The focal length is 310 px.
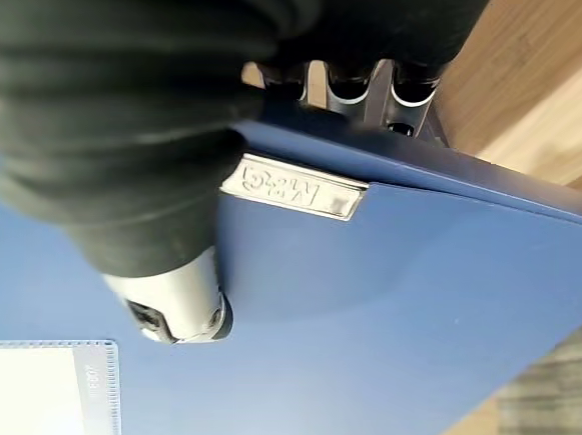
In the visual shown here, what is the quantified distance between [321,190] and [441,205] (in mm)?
43

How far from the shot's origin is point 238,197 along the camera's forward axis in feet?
0.306

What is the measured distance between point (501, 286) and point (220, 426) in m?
0.162

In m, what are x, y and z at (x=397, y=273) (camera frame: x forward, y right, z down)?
(0.124, 0.042, 0.022)

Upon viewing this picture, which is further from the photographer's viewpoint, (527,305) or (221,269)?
(527,305)

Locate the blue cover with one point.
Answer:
[399, 301]

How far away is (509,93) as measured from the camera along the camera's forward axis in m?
0.417

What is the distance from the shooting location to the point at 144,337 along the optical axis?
122mm

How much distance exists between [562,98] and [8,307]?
0.503 meters

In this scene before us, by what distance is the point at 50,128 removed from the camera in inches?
1.75

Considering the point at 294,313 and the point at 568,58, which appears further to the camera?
the point at 568,58

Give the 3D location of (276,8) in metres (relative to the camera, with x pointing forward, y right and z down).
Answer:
(0.054, -0.002, -0.035)

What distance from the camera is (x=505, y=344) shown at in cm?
18.2

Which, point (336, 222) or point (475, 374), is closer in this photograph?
point (336, 222)

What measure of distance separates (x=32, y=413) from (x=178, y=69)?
0.639 ft

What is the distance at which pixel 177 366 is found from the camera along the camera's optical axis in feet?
0.446

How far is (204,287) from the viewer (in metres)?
0.088

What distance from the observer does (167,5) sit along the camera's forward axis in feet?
0.138
